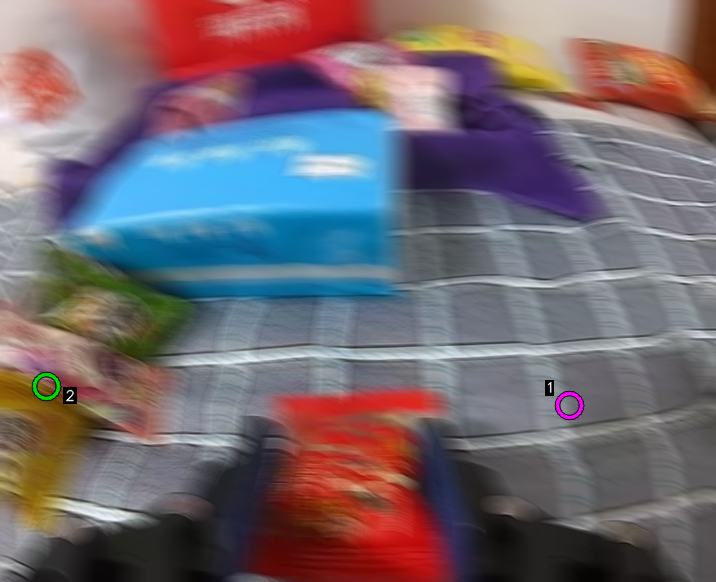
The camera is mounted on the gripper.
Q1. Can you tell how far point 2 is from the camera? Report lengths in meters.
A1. It's about 0.122 meters away.

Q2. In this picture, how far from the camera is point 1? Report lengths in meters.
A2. Somewhere near 0.137 meters.

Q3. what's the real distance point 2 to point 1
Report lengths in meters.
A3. Best guess: 0.206 meters.

